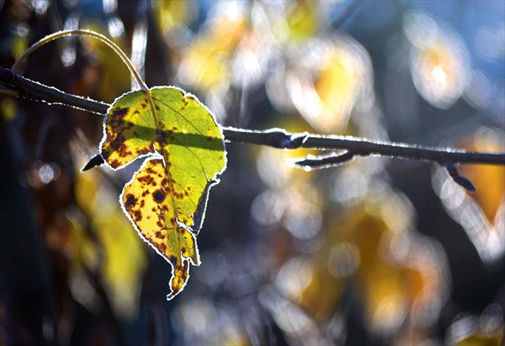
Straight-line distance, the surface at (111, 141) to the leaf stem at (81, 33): 0.038 m.
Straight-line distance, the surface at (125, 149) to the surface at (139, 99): 0.016 m.
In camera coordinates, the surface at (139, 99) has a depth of 0.271 m.
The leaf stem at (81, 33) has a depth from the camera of 0.278 m.
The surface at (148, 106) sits 0.271 m from the camera.
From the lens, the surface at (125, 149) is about 0.269 m away.
